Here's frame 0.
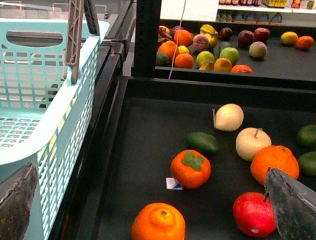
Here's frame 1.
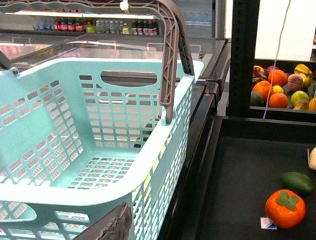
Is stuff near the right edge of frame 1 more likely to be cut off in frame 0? no
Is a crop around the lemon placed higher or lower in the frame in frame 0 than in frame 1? higher
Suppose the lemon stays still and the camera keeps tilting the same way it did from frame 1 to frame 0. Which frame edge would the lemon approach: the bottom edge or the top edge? the top edge
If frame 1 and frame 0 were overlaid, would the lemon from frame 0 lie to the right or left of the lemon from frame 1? left
